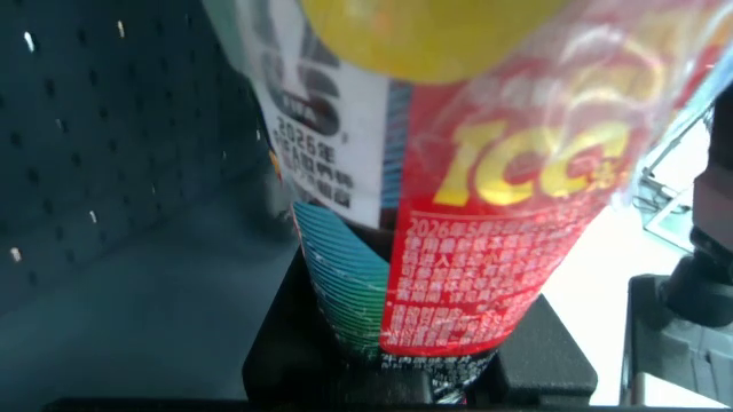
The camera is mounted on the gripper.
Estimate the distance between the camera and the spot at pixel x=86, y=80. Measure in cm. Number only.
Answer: 22.5
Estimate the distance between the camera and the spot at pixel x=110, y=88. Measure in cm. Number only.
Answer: 24.0
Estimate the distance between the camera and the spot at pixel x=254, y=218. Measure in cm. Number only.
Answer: 37.0
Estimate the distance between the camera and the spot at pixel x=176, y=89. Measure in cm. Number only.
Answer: 28.4
